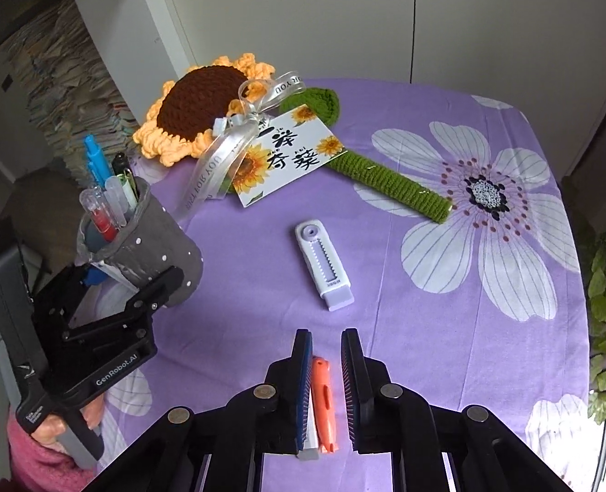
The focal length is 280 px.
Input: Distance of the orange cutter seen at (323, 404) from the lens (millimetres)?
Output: Its depth is about 166 mm.
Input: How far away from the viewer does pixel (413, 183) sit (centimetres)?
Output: Maybe 23.2 cm.
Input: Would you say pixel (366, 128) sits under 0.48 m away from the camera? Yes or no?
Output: yes
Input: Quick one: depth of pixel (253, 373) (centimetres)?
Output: 19.4 cm or so.
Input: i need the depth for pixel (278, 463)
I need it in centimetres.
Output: About 15.6 cm.
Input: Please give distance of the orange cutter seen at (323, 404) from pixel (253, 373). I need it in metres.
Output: Estimated: 0.059 m.
